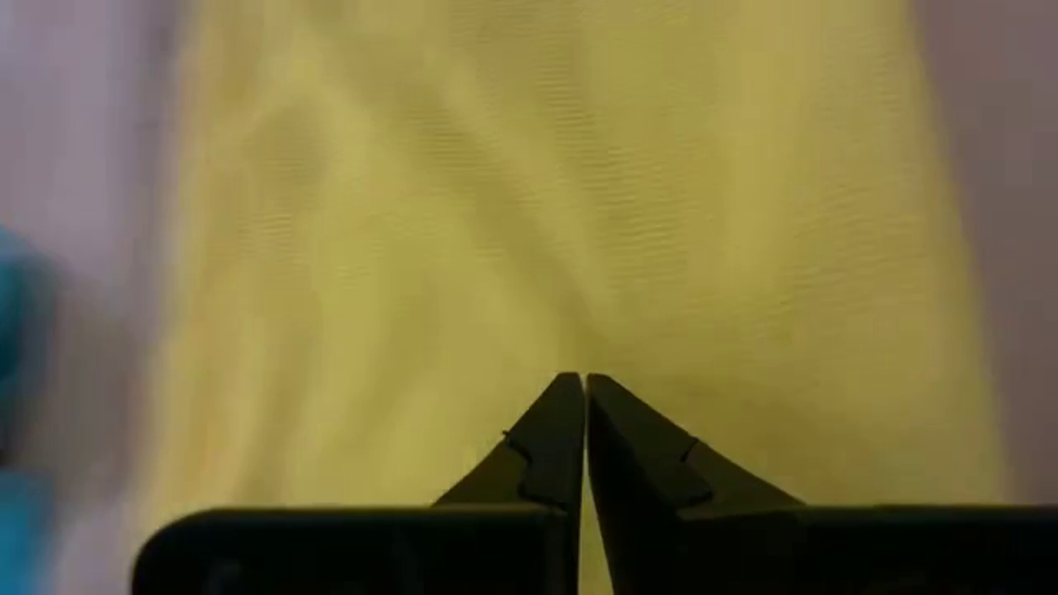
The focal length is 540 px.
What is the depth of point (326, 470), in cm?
13.5
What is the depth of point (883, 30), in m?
0.117
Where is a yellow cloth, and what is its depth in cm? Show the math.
Location: (519, 189)
Opposite edges: (177, 262), (958, 239)
Size in the image = √((958 - 177)² + (262 - 239)²) = 781 px
Real size ≈ 20.3 cm
Depth = focal length × real size / size in the image = 540 × 20.3 / 781 = 14.0 cm
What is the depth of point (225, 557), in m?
0.035
